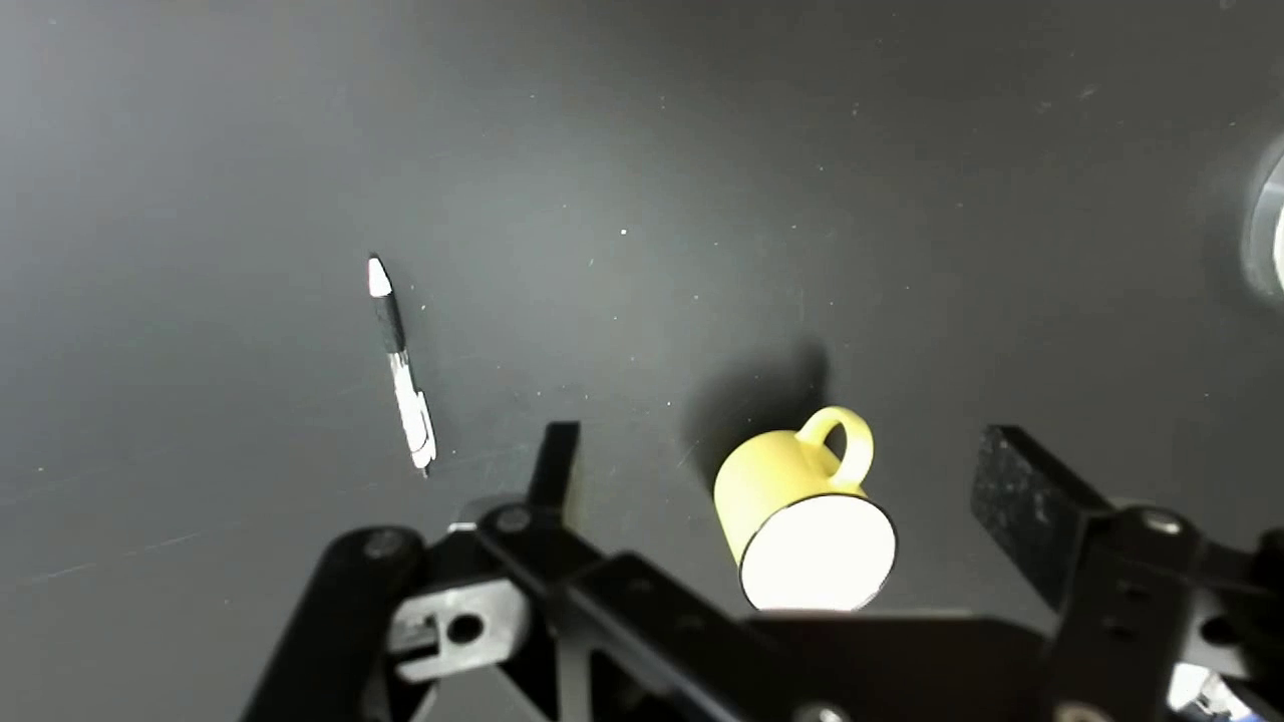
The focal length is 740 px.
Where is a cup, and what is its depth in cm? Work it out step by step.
Position in the image: (767, 475)
Edges: (725, 536), (871, 501)
Size in pixels = √((871 − 725)² + (536 − 501)²) = 150 px
Physical size ≈ 8.9 cm
Depth = focal length × physical size ÷ size in pixels = 740 × 8.9 ÷ 150 = 43.9 cm
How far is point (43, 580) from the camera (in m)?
0.45
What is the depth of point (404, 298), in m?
0.41
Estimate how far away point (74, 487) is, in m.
0.43
